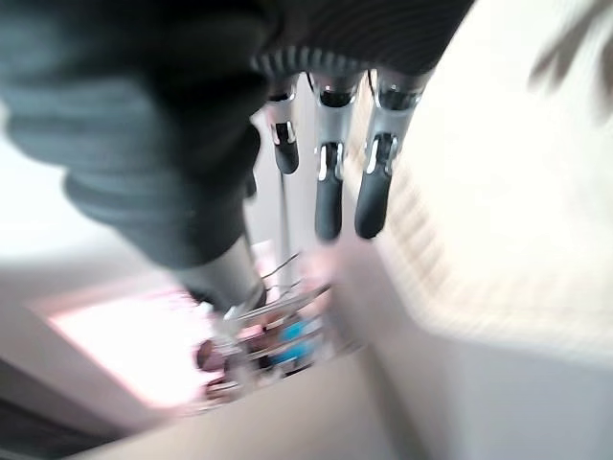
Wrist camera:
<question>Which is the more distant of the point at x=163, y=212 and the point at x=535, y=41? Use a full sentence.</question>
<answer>When the point at x=163, y=212 and the point at x=535, y=41 are compared by camera distance, the farther is the point at x=535, y=41.</answer>
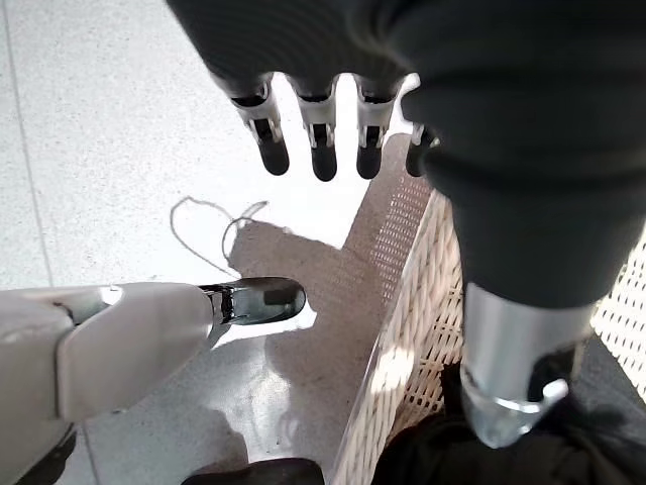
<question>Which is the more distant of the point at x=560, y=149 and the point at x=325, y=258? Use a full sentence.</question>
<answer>When the point at x=560, y=149 and the point at x=325, y=258 are compared by camera distance, the farther is the point at x=325, y=258.</answer>
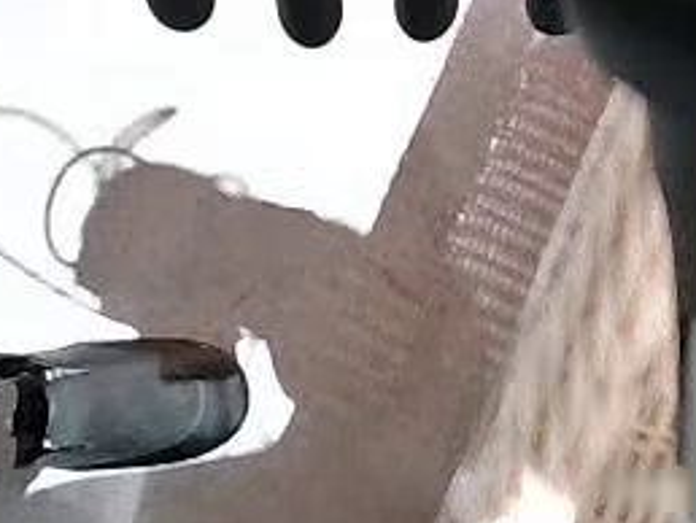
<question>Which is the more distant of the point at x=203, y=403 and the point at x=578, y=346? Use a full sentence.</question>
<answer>When the point at x=203, y=403 and the point at x=578, y=346 are compared by camera distance, the farther is the point at x=203, y=403.</answer>
